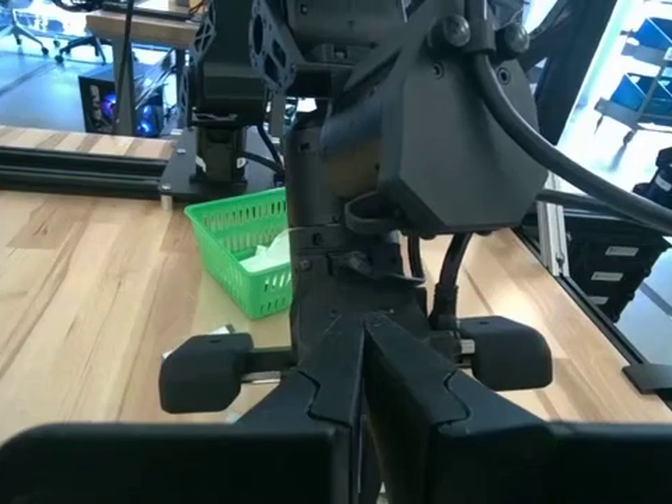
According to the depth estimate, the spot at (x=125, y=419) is 27.7 cm from the camera.
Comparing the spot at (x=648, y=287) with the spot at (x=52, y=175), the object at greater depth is the spot at (x=648, y=287).
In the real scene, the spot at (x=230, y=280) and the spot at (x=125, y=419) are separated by 13.3 cm, point to point.
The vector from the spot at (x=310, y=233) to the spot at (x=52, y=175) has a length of 43.9 cm.
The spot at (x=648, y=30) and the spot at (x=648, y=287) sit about 261.8 cm from each other.
